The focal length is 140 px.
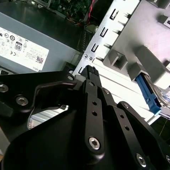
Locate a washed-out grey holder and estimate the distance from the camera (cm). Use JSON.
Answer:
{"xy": [139, 21], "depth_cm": 31.5}

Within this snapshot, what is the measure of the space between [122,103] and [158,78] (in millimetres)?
145

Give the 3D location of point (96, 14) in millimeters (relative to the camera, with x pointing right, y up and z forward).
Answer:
(14, 87, 172)

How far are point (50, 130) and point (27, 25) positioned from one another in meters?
0.163

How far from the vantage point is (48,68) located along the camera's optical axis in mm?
215

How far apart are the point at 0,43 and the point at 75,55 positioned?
0.354ft

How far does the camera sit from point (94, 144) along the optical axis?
0.065 meters

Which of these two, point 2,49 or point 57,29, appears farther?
point 57,29

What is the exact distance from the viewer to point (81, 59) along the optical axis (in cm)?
18.9

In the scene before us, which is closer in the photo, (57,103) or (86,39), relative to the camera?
(57,103)

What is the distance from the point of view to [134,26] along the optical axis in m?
0.321

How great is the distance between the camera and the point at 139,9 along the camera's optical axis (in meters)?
0.301

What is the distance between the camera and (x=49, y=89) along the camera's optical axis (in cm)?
9.6

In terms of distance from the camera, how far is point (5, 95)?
0.069 m

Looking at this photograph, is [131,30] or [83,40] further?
[131,30]

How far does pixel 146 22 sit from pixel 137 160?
0.326 metres

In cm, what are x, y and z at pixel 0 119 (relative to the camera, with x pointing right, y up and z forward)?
(-4.2, -1.7, 6.7)

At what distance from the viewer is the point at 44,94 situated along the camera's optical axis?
96 millimetres
